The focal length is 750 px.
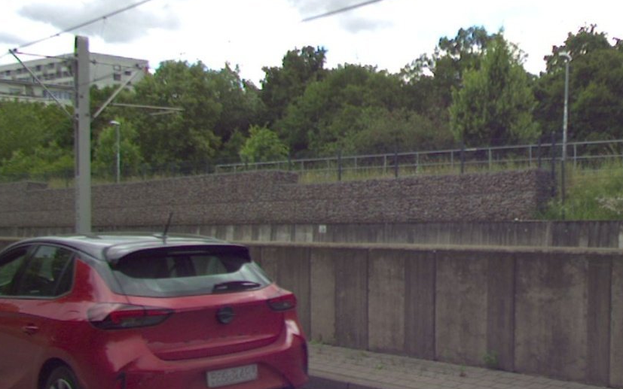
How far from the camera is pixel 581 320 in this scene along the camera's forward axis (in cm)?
563

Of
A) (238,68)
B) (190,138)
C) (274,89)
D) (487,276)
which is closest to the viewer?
(487,276)

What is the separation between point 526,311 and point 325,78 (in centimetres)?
6027

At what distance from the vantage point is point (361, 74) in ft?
198

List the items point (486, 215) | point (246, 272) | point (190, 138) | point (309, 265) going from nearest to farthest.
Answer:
point (246, 272)
point (309, 265)
point (486, 215)
point (190, 138)

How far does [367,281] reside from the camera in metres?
4.46

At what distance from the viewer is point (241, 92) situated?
65.1 m

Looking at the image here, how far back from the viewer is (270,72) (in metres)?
64.6

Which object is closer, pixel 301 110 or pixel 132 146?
pixel 132 146

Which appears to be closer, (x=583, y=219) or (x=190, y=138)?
(x=583, y=219)

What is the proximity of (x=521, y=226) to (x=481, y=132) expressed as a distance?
416 inches

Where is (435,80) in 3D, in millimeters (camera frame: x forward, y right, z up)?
(51741, 8694, 7688)

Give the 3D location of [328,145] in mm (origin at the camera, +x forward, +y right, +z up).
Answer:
(54453, 1304, 3418)

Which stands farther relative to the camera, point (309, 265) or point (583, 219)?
point (583, 219)

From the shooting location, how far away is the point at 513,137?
26.3 metres

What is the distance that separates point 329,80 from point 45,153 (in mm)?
32443

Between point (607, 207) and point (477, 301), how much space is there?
397 inches

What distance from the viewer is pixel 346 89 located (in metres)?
57.4

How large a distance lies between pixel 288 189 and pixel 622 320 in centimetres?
1872

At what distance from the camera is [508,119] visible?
26463mm

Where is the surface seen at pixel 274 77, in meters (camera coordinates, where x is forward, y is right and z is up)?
(64.96, -2.87, 9.62)

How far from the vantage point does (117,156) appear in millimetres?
49308

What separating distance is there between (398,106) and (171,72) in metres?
18.1
